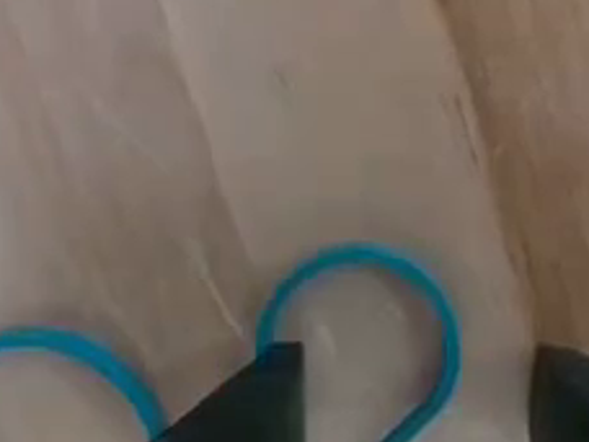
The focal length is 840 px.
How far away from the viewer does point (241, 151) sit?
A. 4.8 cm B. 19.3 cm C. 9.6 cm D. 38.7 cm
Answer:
C
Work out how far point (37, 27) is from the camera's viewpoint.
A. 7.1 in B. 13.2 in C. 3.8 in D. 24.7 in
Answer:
C
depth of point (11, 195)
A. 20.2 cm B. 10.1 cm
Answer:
B
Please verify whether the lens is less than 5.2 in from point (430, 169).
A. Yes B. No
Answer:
A
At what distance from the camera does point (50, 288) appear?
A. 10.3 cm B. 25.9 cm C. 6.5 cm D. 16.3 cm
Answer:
A
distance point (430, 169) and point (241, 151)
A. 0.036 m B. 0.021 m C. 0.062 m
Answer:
B
